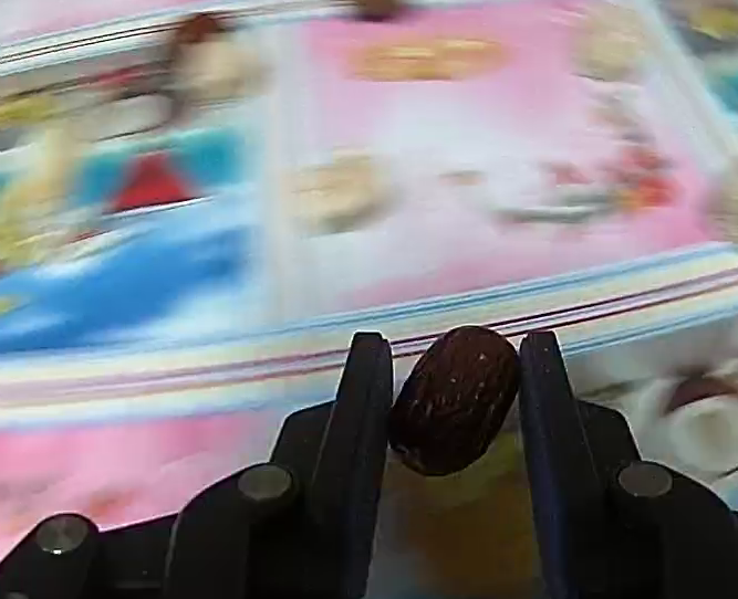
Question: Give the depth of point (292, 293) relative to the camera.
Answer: Roughly 17.5 cm from the viewpoint.

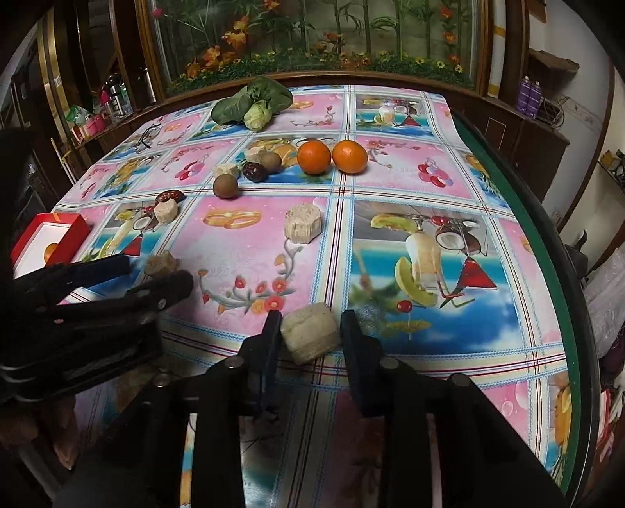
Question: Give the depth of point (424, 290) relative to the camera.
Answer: Roughly 13.2 cm from the viewpoint.

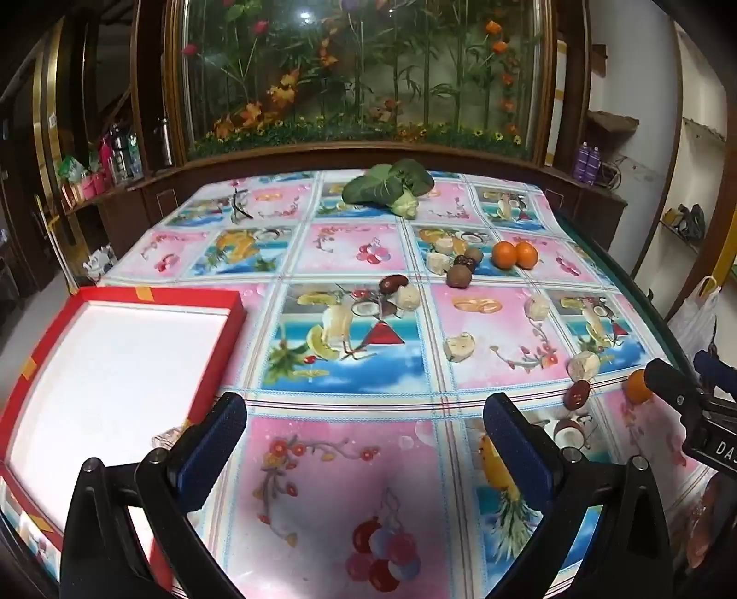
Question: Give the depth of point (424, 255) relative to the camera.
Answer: Roughly 31.7 cm from the viewpoint.

